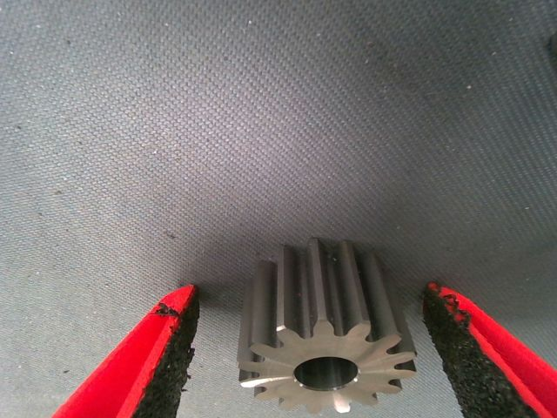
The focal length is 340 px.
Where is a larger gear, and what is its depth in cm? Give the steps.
Location: (325, 353)
Opposite edges: (242, 317), (409, 334)
Size in pixels = √((409 − 242)² + (334 − 317)²) = 168 px
Real size ≈ 3.9 cm
Distance from the camera = focal length × real size ÷ size in pixels = 340 × 3.9 ÷ 168 = 7.9 cm
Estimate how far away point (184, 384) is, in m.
0.086
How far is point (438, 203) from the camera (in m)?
0.078
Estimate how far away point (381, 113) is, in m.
0.068
